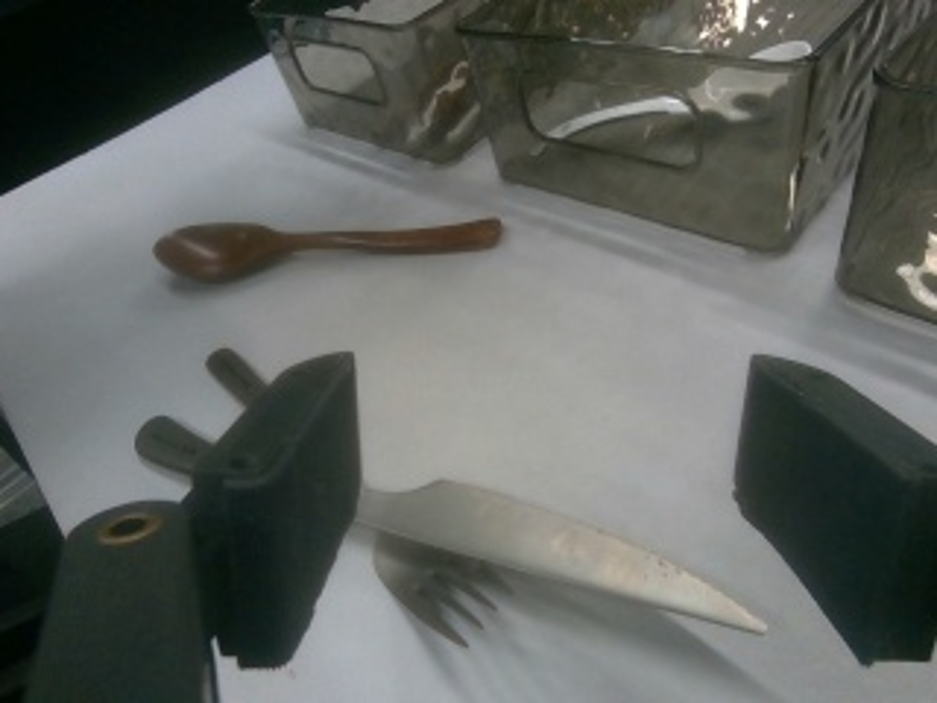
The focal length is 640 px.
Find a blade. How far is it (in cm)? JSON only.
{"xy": [452, 516], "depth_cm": 18.4}
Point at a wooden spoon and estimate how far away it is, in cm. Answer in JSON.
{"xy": [209, 253], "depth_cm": 31.4}
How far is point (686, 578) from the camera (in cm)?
15.1
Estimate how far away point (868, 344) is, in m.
0.21
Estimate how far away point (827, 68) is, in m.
0.20
